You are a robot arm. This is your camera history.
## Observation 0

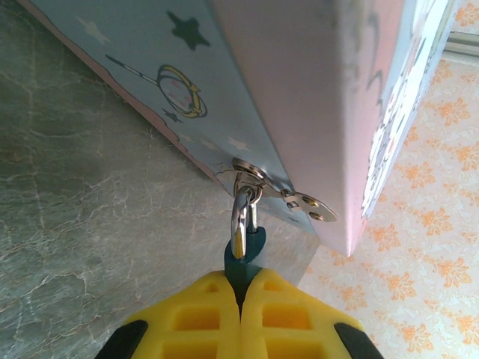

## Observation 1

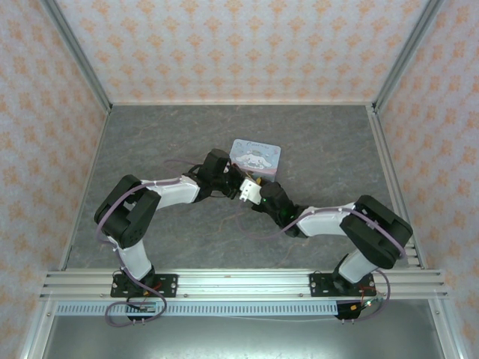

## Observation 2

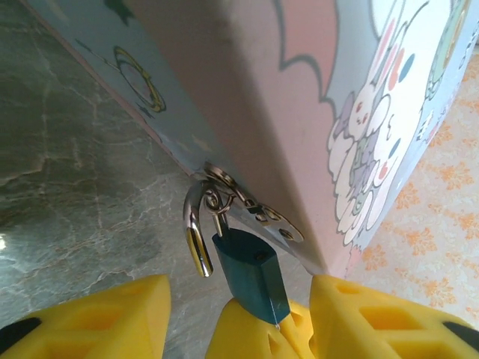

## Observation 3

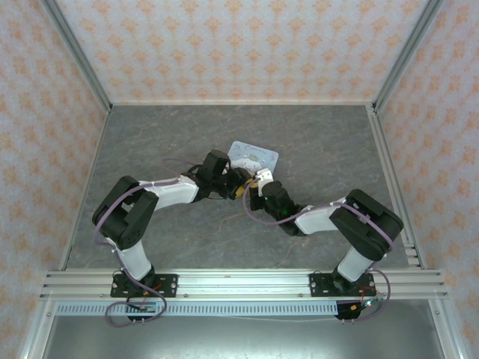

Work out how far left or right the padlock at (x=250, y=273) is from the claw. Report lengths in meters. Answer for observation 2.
0.003 m to the right

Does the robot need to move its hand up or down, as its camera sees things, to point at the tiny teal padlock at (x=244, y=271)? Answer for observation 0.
up

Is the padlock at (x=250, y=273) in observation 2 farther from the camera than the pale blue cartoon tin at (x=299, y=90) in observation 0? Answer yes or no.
yes

